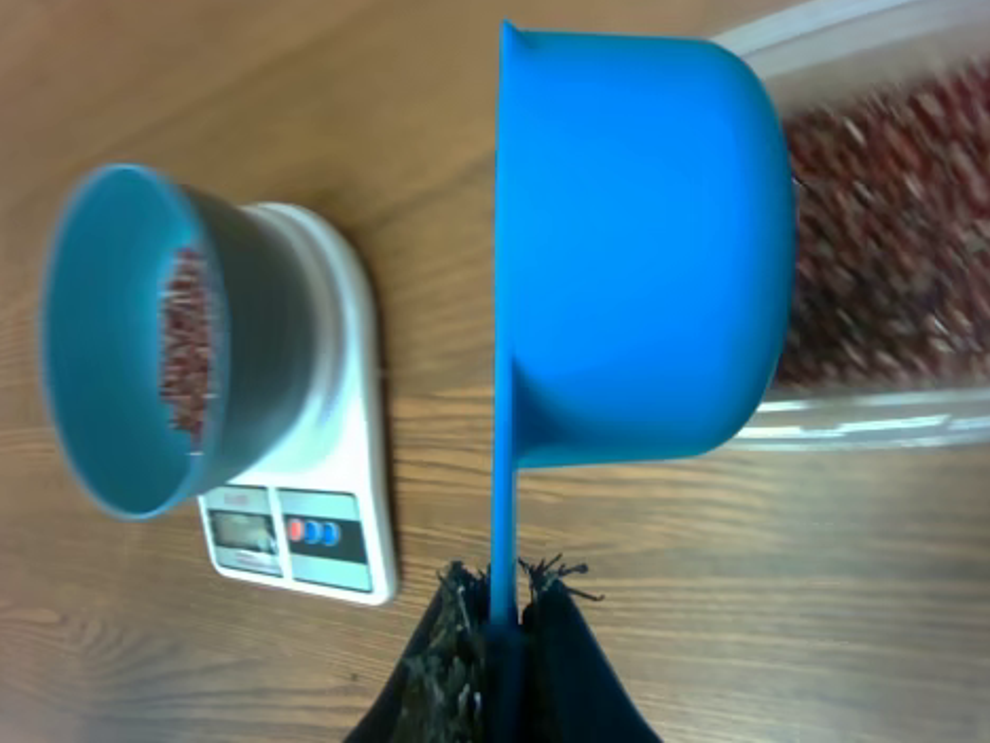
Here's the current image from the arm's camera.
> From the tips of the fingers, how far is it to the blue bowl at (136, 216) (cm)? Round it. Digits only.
35
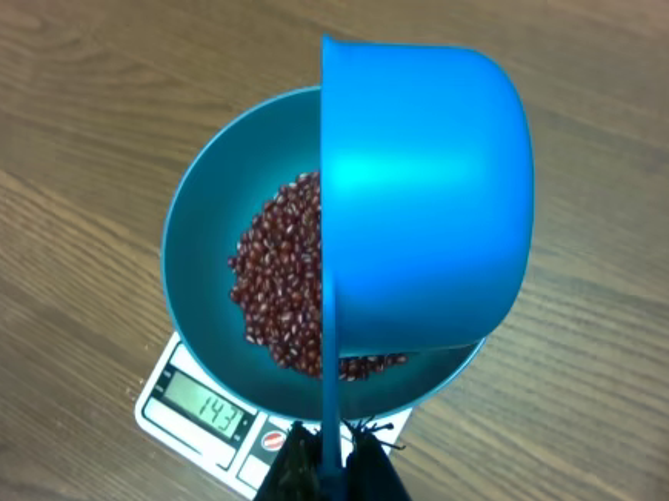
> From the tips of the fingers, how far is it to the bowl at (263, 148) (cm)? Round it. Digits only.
22
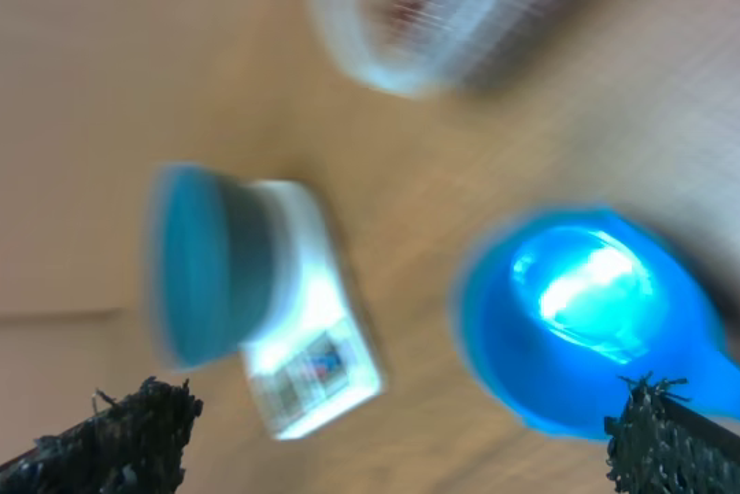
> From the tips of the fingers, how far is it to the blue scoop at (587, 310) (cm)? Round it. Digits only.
13
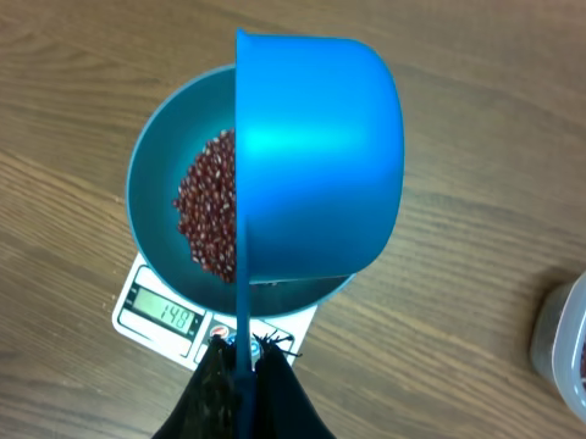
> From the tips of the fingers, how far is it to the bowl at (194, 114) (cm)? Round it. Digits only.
23
